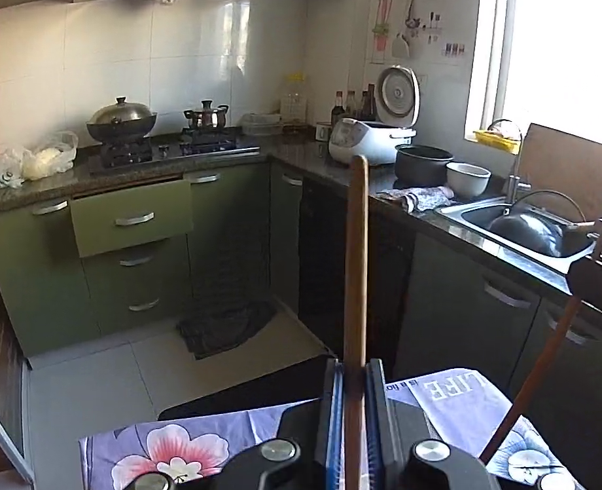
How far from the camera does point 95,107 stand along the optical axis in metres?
1.736

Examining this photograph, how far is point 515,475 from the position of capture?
0.407m

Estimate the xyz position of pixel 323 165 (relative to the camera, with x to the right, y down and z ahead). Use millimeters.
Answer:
(85, -313, 1563)

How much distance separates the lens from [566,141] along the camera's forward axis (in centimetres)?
112.0

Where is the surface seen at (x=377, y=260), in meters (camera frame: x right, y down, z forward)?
(0.237, 0.047, 1.228)

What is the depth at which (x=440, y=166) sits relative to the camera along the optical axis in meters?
1.257

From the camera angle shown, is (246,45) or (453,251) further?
(246,45)

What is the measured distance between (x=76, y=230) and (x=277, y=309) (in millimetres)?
1070

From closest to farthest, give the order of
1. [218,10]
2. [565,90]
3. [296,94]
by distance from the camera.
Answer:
[565,90] → [218,10] → [296,94]

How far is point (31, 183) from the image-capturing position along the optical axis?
136.8 cm

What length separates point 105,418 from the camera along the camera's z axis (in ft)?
4.323

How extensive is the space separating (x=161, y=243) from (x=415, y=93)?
1182mm

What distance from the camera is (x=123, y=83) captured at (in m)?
1.769

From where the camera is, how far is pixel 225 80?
2055 mm

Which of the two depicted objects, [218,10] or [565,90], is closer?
[565,90]

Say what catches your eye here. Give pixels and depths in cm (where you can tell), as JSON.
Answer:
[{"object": "pale wooden chopstick", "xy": [356, 264]}, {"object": "stove", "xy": [159, 150], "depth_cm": 170.4}, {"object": "floral tablecloth", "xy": [146, 454], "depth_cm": 45.0}]

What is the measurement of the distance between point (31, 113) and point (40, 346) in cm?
108.5

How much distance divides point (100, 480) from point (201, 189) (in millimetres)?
1325
